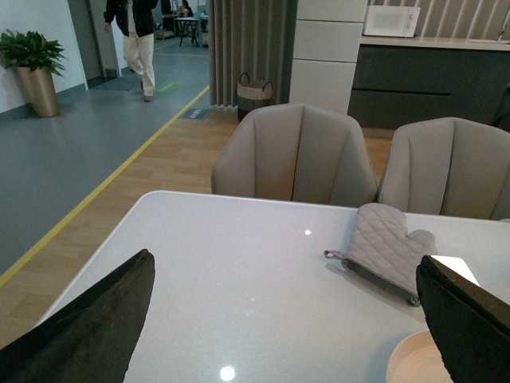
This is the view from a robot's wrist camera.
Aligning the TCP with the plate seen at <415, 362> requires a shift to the right.
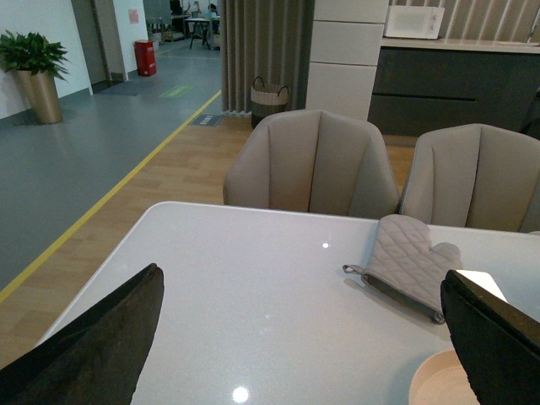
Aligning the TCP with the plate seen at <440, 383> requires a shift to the right.
